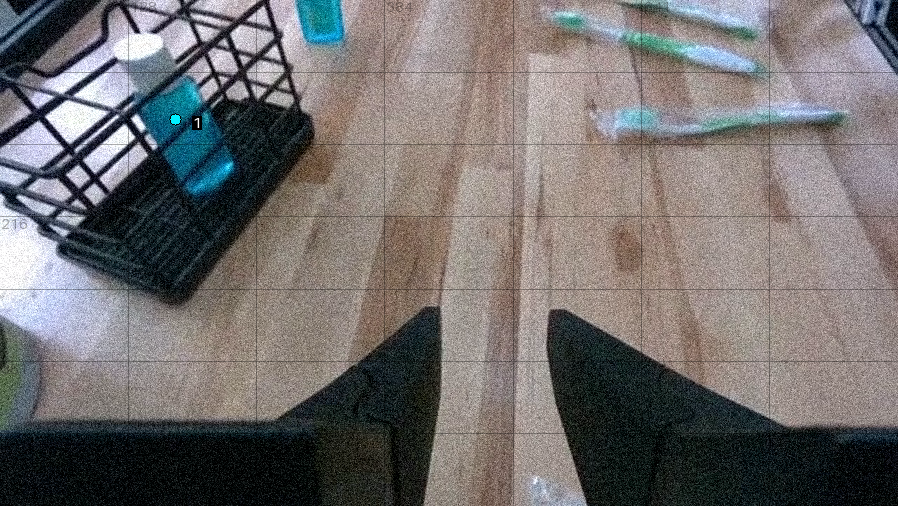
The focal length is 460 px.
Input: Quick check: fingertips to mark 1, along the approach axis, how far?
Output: 14.7 cm
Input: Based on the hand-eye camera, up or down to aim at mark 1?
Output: up
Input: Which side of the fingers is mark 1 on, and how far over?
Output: 15.4 cm left
